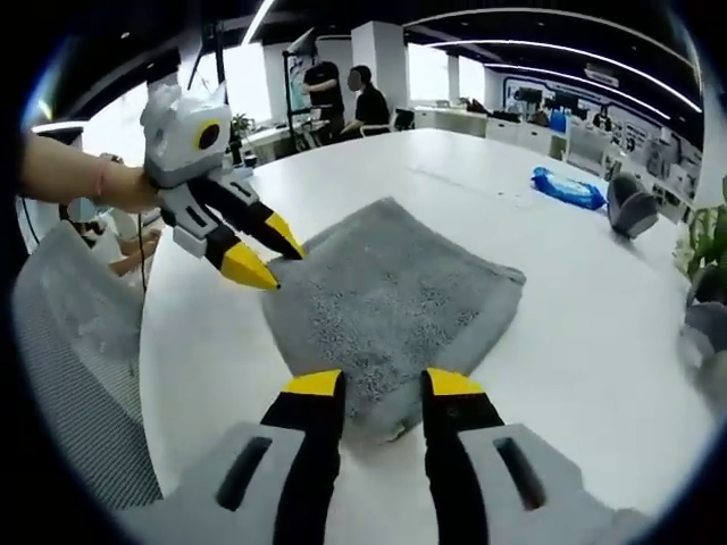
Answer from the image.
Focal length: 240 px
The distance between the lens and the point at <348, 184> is 44 centimeters.
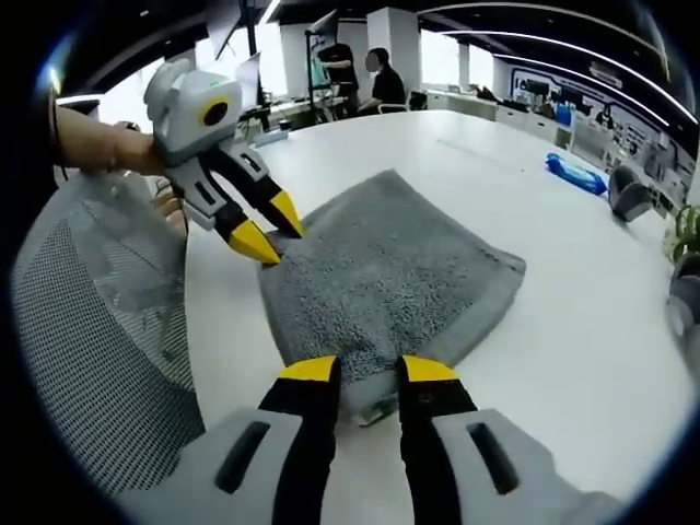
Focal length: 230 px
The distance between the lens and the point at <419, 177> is 34 centimeters.
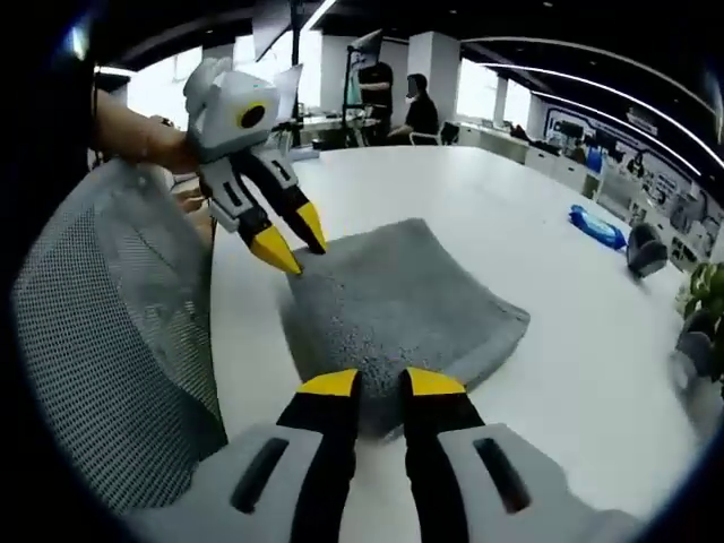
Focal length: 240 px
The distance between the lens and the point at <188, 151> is 16 centimeters.
